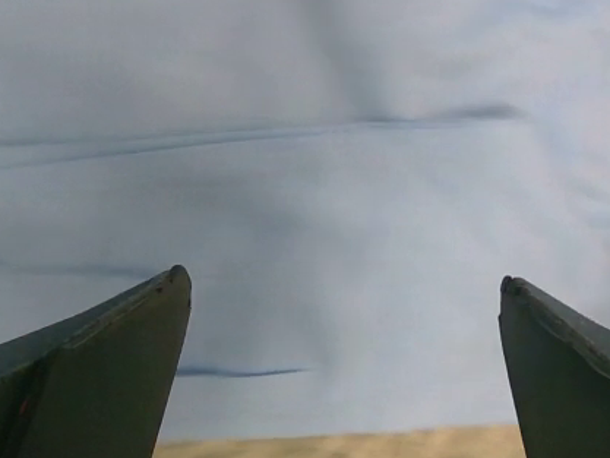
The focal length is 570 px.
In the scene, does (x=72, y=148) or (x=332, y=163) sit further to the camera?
(x=332, y=163)

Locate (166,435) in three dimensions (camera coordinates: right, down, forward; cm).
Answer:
(-6.3, 9.4, 26.9)

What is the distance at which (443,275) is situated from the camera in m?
0.326

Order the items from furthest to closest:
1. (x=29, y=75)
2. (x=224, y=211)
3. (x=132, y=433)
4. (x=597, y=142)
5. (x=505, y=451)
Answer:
(x=505, y=451), (x=597, y=142), (x=224, y=211), (x=29, y=75), (x=132, y=433)

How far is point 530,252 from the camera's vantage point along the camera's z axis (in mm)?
359

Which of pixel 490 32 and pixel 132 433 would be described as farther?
pixel 490 32

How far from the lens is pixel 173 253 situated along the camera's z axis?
23.9 centimetres

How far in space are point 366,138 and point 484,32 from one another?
8.7 cm

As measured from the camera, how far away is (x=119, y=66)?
20.7 cm

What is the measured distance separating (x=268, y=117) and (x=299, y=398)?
0.483ft

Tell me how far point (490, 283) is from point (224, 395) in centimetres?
17.5

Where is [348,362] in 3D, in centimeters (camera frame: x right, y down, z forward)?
(2.4, 7.2, 30.9)

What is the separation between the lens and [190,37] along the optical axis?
0.215 meters

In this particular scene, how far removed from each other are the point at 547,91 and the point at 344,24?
0.472 feet

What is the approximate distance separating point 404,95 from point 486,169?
0.078 metres

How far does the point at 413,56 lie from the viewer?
261mm

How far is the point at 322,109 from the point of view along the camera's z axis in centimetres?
24.9

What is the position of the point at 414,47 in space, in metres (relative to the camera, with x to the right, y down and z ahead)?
(0.051, -0.084, 0.260)

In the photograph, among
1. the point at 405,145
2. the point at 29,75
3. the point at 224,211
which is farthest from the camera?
the point at 405,145

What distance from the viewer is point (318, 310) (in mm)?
287

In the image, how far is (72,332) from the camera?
0.104m

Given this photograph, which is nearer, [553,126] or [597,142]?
[553,126]

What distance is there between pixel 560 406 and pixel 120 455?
8.4 centimetres
